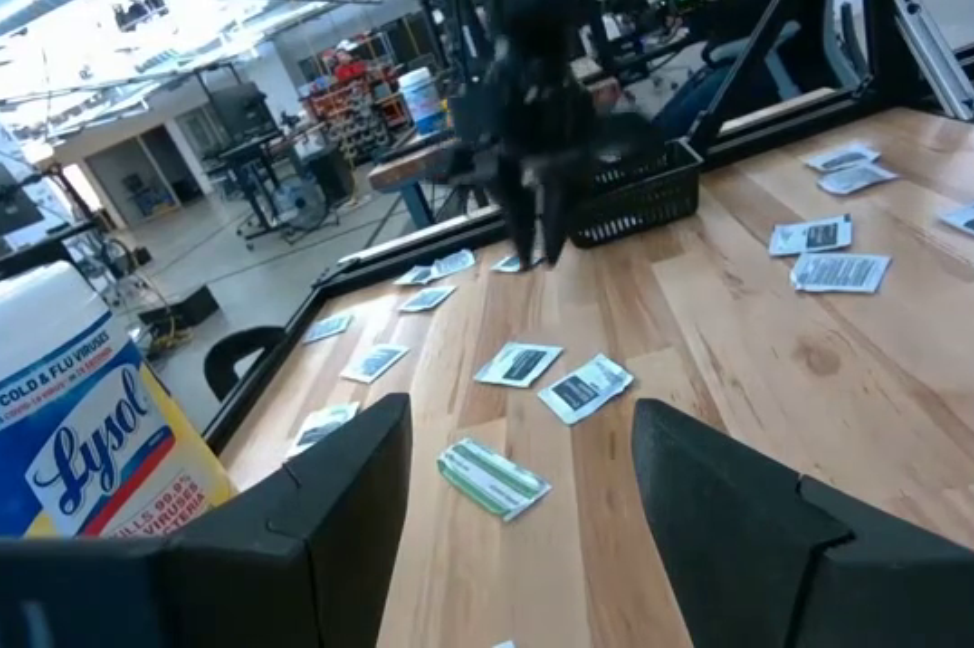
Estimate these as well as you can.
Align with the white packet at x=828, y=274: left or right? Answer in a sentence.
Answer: Relative to the gripper, the white packet at x=828, y=274 is on the right.
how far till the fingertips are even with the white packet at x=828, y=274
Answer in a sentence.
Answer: The approach depth from the fingertips to the white packet at x=828, y=274 is about 32.9 cm.
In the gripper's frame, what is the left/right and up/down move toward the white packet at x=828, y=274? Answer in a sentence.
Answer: The in-plane displacement from the gripper axis to the white packet at x=828, y=274 amounts to 25.0 cm to the right and 5.7 cm down.
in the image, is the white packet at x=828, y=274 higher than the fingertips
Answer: Yes.
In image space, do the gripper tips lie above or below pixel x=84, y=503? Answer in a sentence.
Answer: In the picture, the gripper tips are above pixel x=84, y=503.
